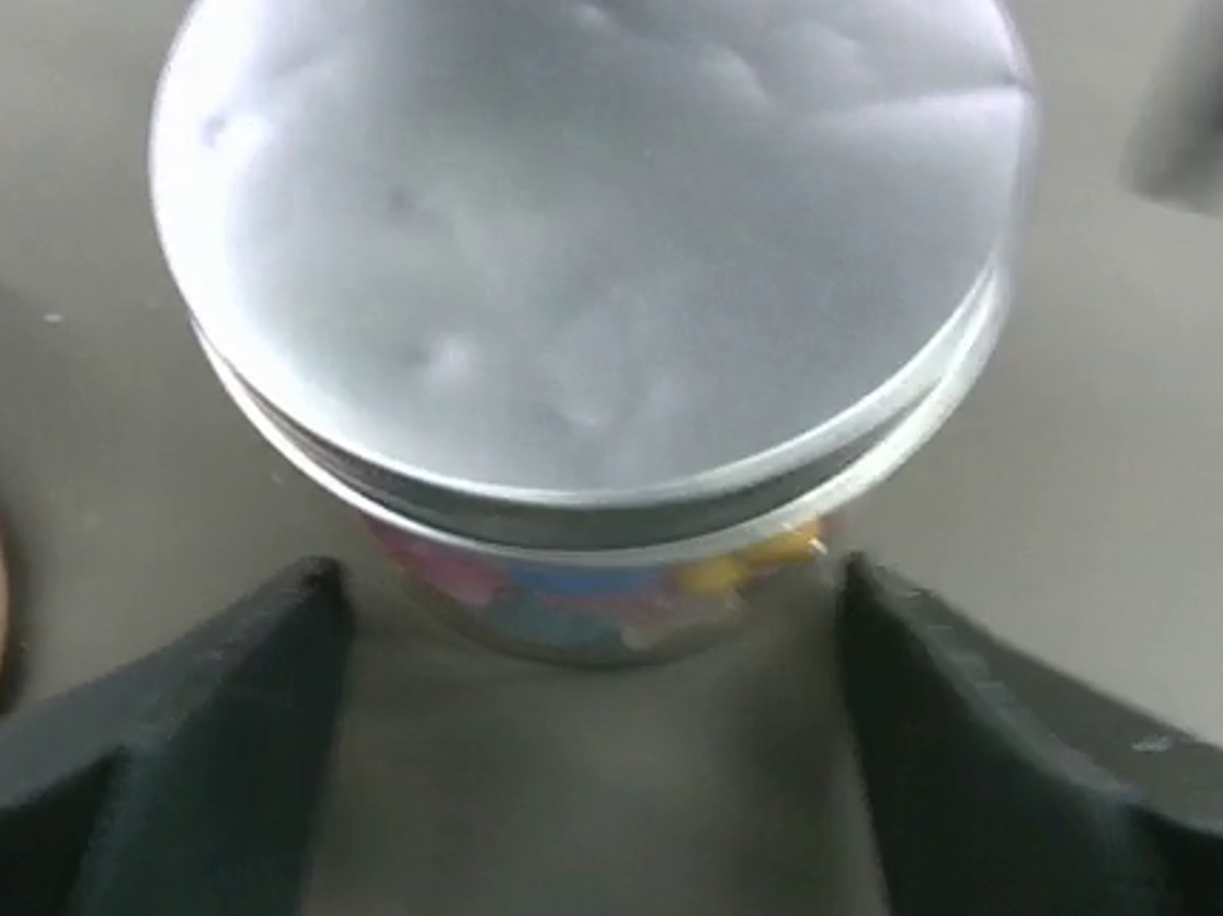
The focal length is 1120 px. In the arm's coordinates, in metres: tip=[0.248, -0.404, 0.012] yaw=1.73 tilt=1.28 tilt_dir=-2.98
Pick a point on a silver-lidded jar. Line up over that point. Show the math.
Silver-lidded jar: at (595, 140)
Where the gripper would land: (587, 585)
Offset right in the picture ≈ 0.003 m
Offset up in the picture ≈ 0.022 m
Picture right, in the arm's axes = (cos(yaw), sin(yaw)) = (cos(1.73), sin(1.73)) = (-0.159, 0.987)
Picture up, in the arm's axes = (-sin(yaw), cos(yaw)) = (-0.987, -0.159)
Move = offset right × picture right + offset up × picture up = 0.003 × (-0.159, 0.987) + 0.022 × (-0.987, -0.159) = (-0.022, -0.001) m
New position = tip + move = (0.248, -0.404) + (-0.022, -0.001) = (0.226, -0.405) m
Length of the move = √((-0.022)² + (-0.001)²) = 0.022 m
Already lined up (within 0.02 m)? 0.022 ≥ 0.02, so no
